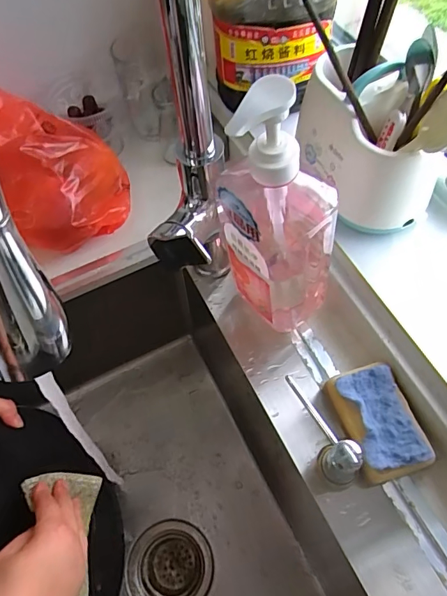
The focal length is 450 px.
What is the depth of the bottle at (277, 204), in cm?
39.3
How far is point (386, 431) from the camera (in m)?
0.410
